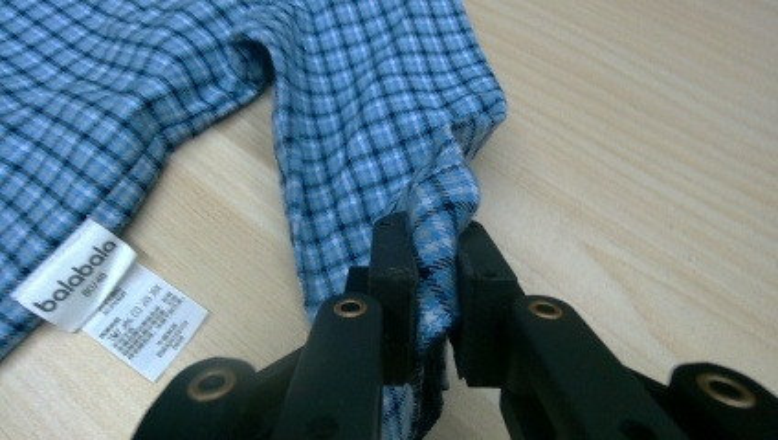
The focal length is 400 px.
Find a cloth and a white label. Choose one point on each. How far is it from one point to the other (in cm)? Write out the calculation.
Cloth: pixel (125, 70), depth ≈ 15.4 cm
White label: pixel (66, 288), depth ≈ 12.0 cm
Offset across the image ≈ 8.0 cm
Depth offset = 15.4 - 12.0 = 3.4 cm
Distance = sqrt(offset across the image^2 + depth offset^2) = sqrt(8.0^2 + 3.4^2) = 8.7 cm
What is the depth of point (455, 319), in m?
0.082
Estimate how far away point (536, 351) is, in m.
0.061
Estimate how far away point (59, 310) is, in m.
0.118
